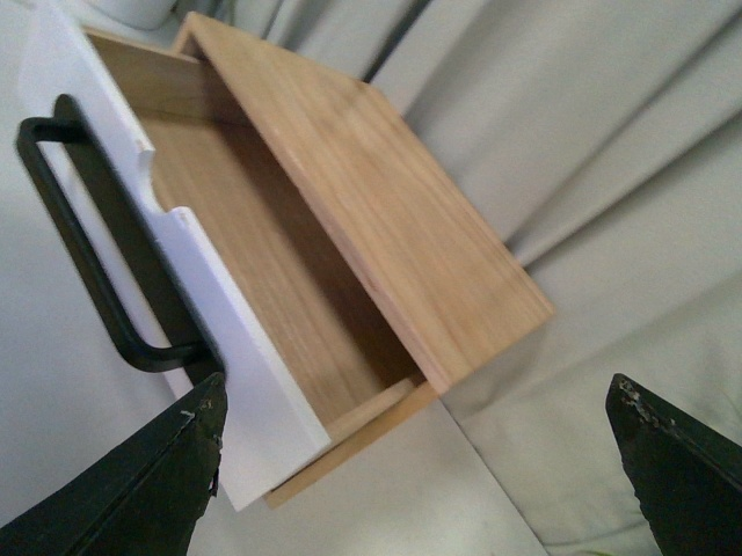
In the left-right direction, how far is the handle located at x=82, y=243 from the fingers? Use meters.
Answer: Approximately 0.151 m left.
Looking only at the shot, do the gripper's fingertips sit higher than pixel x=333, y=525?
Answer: Yes.
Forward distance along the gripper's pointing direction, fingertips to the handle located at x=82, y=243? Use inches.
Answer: Around 5.1 in to go.
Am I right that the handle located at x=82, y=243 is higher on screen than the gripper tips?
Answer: Yes.
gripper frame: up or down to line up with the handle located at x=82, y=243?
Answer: Shift down.
